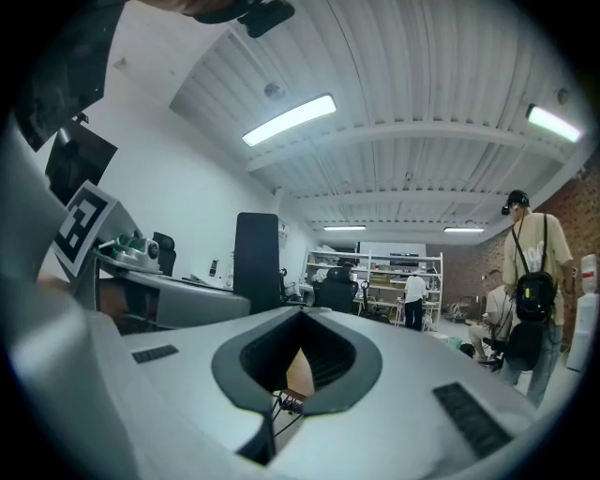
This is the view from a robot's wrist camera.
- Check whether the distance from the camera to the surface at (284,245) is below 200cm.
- No.
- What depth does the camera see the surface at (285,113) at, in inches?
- It's about 47in away.
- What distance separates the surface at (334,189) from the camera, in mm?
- 3090mm from the camera.
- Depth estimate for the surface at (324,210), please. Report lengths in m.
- It's about 4.09m away.
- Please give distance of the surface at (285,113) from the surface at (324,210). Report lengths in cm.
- It's about 306cm.
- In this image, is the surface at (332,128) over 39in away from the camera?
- Yes.
